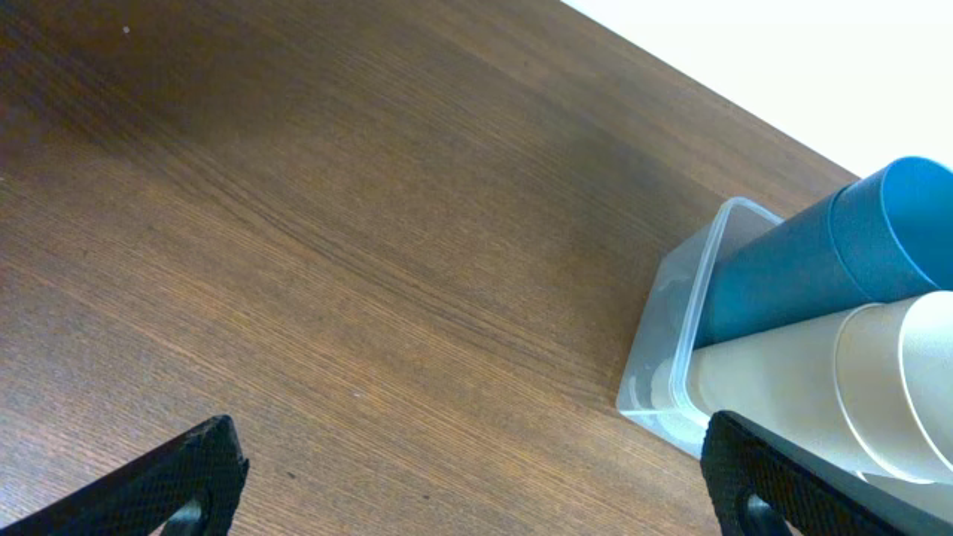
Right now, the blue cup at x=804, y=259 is 11 in from the gripper tips.
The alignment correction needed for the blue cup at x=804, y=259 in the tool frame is 8 in to the right and 2 in down.
